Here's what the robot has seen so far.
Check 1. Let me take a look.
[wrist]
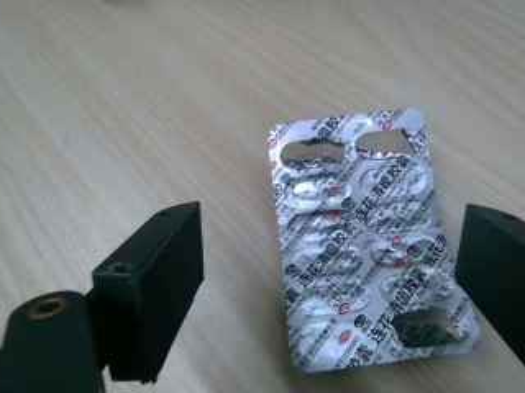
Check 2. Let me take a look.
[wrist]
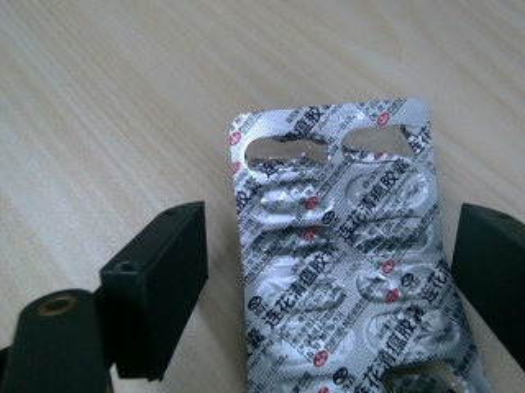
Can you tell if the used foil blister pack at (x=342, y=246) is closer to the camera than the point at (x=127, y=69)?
yep
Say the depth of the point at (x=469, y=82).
12.1 cm
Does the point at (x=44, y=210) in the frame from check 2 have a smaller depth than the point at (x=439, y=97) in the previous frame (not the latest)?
yep
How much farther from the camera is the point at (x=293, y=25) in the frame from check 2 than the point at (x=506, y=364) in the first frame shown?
2.5 cm
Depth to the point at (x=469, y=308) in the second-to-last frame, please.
10.6 cm
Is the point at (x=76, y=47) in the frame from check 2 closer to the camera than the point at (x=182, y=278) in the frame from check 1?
nope
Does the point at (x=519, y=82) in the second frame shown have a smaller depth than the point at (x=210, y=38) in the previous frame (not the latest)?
yep
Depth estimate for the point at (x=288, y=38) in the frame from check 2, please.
13.2 cm
